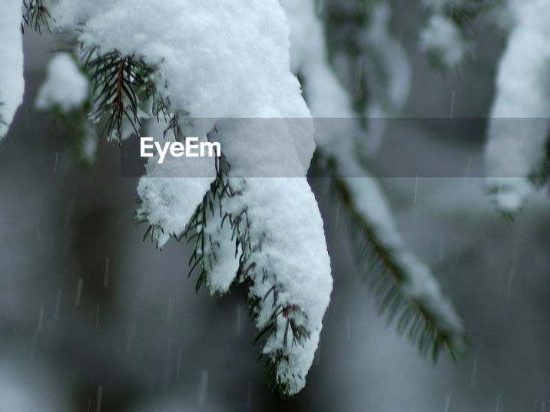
Q: which one is more distant the spot at pixel (0, 42) or the spot at pixel (217, 240)
Answer in a sentence.
A: Given the spot at pixel (0, 42) and the spot at pixel (217, 240), the farther one from the lens is the spot at pixel (217, 240).
Q: How far is the pine branch @ (261, 305) from where the picture was taken? No need to be exact. Answer in a sentence.
A: The camera's distance to the pine branch @ (261, 305) comes out to 318 mm.
Q: Report the depth value at the spot at pixel (285, 212). No need to be exact. Answer in a sentence.
A: The distance between the lens and the spot at pixel (285, 212) is 315 mm.
Q: From where this photo was taken, how far away is the spot at pixel (293, 288)? No need to be exact. Answer in a sentence.
A: From the lens, the spot at pixel (293, 288) is about 312 mm away.
Q: What is the distance between the pine branch @ (261, 305) and the spot at pixel (217, 240), measured point to point? No need to be exact. Answer in a sentence.
A: The vector from the pine branch @ (261, 305) to the spot at pixel (217, 240) has a length of 41 mm.
